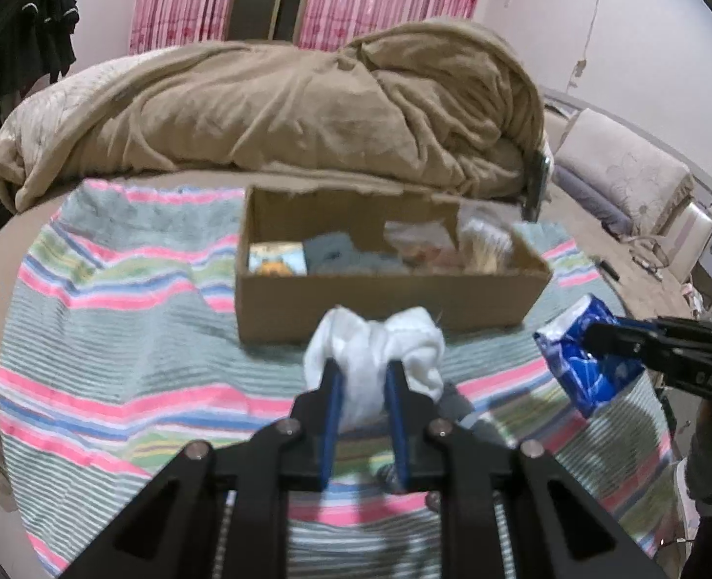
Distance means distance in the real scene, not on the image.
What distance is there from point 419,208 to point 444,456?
260mm

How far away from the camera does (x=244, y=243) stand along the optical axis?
0.622ft

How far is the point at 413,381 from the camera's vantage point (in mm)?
127

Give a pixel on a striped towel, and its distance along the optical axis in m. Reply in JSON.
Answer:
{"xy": [119, 332], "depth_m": 0.190}

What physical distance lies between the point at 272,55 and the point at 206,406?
0.76 meters

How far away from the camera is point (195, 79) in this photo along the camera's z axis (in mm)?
416

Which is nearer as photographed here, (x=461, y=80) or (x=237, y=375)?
(x=237, y=375)

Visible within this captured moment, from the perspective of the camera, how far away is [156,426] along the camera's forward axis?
0.14 metres

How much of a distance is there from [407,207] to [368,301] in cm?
14.0

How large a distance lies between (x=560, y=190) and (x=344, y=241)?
4.256 feet

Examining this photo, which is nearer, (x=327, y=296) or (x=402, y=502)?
(x=402, y=502)

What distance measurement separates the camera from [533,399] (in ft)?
0.71

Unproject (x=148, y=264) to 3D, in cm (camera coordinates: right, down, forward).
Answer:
(-19.6, -2.4, 23.4)

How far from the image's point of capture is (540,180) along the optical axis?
0.52m

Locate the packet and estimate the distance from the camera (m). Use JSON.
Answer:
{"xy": [584, 359], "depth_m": 0.148}

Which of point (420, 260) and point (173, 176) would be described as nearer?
point (420, 260)

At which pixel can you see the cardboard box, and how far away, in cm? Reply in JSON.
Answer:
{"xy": [388, 300], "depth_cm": 19.4}

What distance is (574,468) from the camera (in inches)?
5.65

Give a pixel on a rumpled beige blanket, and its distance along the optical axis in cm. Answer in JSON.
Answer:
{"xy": [291, 117], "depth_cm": 43.5}

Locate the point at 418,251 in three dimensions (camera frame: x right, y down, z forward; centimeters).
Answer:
(5.5, -3.4, 26.0)

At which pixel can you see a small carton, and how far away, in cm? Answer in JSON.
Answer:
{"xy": [276, 259], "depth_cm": 22.6}

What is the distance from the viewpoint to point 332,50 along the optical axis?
2.04m
